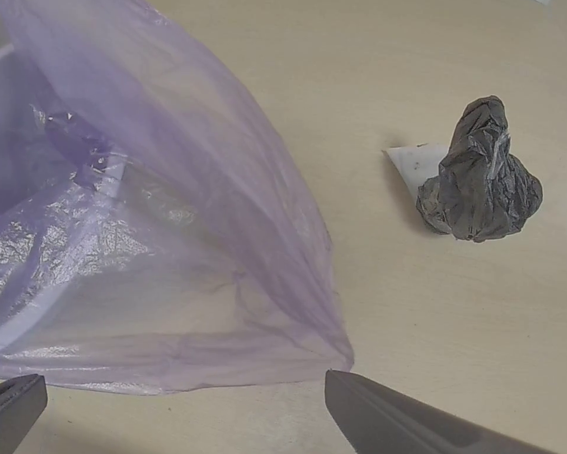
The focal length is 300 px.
The difference in camera distance, pixel (x=310, y=184) minus pixel (x=276, y=438), is 8 centimeters.
Along the camera's viewing axis, pixel (x=419, y=365) is 32 centimeters out.
The nearer to the camera, of pixel (x=423, y=338) and pixel (x=417, y=50), is pixel (x=423, y=338).
